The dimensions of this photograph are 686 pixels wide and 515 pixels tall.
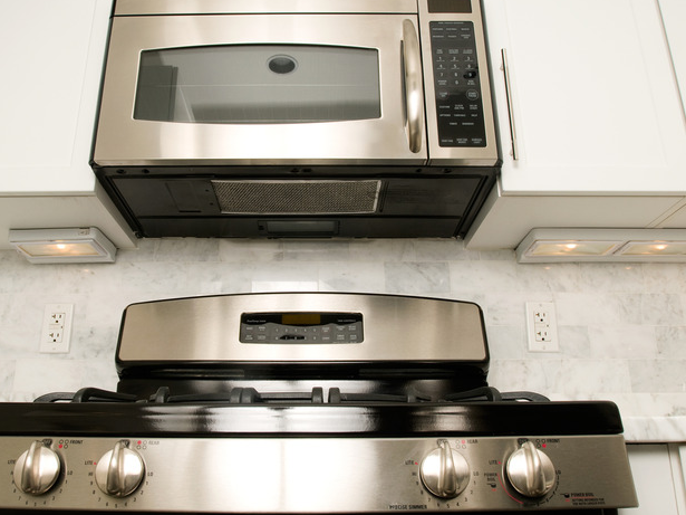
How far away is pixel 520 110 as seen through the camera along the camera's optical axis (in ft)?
4.10

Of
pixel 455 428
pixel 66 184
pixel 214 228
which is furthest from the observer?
pixel 214 228

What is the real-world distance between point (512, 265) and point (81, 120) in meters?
1.12

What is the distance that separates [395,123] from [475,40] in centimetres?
29

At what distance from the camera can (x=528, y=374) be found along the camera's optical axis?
1457mm

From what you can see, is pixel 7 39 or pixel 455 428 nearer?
pixel 455 428

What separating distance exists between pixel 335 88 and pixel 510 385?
83 centimetres

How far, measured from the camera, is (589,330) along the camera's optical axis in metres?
1.51

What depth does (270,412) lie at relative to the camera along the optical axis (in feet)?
2.46

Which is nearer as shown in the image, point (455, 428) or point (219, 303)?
point (455, 428)

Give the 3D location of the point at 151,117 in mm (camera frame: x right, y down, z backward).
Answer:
(-407, -296, -1189)

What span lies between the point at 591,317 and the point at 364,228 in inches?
24.9

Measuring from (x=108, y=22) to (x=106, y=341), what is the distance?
0.77 m

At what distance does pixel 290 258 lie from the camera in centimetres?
152

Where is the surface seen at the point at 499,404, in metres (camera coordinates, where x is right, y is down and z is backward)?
(0.21, 0.19, -0.77)

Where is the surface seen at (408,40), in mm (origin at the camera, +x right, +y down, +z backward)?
(138, -456, -1208)

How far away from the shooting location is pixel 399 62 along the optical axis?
1.23m

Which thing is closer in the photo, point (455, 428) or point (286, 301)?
point (455, 428)

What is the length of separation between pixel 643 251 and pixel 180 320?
115cm

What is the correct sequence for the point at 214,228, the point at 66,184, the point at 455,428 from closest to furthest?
the point at 455,428, the point at 66,184, the point at 214,228

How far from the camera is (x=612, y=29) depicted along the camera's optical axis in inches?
52.1

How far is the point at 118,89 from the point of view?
1198mm

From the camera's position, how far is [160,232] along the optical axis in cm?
147
